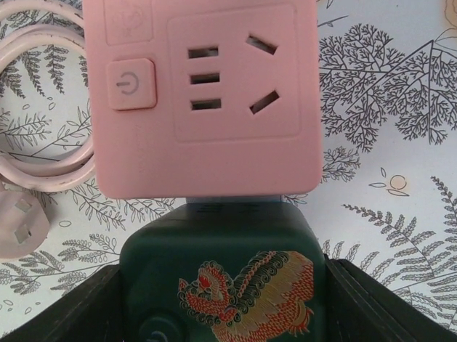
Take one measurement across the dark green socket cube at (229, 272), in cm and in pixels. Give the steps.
Actual size: about 5.4 cm
Edge pixels: (120, 272), (324, 272)
Size in the image = 324 - 120 = 204 px
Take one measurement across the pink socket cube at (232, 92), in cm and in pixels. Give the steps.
Actual size: about 5.7 cm
Edge pixels: (91, 96), (319, 90)
Size in the image = sqrt((319 - 91)^2 + (96 - 90)^2) = 228 px
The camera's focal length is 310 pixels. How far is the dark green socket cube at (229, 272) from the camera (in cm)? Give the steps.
Distance from the camera = focal length * actual size / size in the image = 310 * 5.4 / 204 = 8.2 cm
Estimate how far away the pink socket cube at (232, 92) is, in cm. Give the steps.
Distance from the camera = focal length * actual size / size in the image = 310 * 5.7 / 228 = 7.8 cm
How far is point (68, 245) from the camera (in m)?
0.184
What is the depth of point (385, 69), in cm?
14.9
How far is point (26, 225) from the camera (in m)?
0.165
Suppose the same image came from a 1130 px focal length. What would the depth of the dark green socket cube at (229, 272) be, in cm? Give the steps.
Distance from the camera = focal length * actual size / size in the image = 1130 * 5.4 / 204 = 29.9 cm
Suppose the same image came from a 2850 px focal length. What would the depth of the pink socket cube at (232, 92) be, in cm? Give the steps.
Distance from the camera = focal length * actual size / size in the image = 2850 * 5.7 / 228 = 71.2 cm
